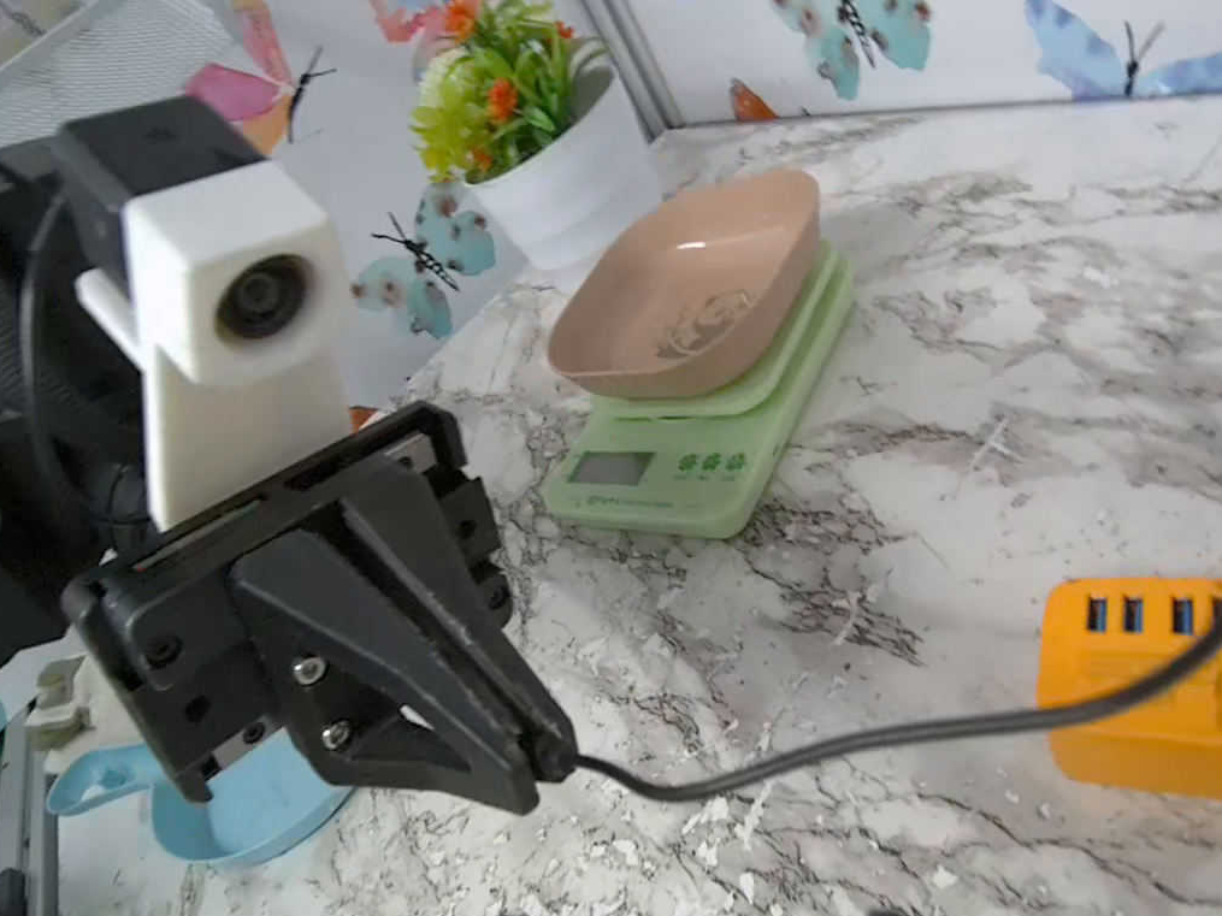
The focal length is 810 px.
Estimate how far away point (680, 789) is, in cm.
30.3
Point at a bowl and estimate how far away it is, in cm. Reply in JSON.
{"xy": [679, 307], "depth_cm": 45.9}
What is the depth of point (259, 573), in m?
0.166
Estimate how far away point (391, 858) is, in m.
0.360
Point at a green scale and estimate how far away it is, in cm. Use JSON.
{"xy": [671, 467], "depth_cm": 40.2}
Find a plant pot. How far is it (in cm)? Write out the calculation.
Pixel: (583, 191)
Endpoints: (514, 244), (639, 123)
Apparent span = √((639 − 514)² + (244 − 123)²) = 174 px
Real span ≈ 11.3 cm
Distance from the camera = focal length × real span / apparent span = 810 × 11.3 / 174 = 52.6 cm
